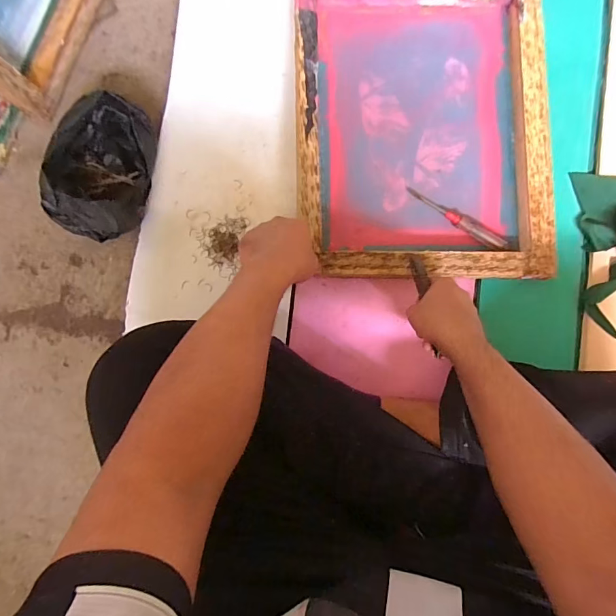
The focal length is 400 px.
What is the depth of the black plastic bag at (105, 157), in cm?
58.4
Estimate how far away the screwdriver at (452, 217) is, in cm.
60.1
